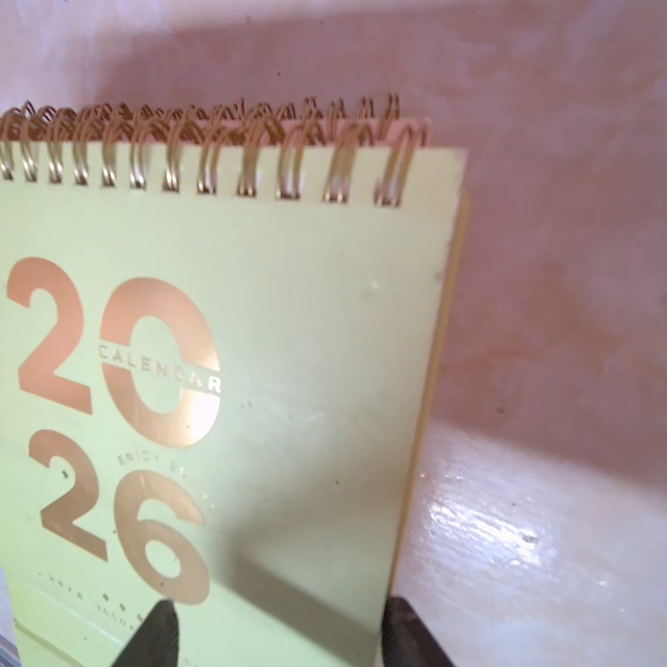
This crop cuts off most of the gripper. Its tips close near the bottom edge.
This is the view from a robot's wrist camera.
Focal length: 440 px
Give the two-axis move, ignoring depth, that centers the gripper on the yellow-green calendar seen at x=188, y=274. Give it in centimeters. left: 1.6; up: 6.8
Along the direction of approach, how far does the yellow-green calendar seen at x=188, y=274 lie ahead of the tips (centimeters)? 1.6
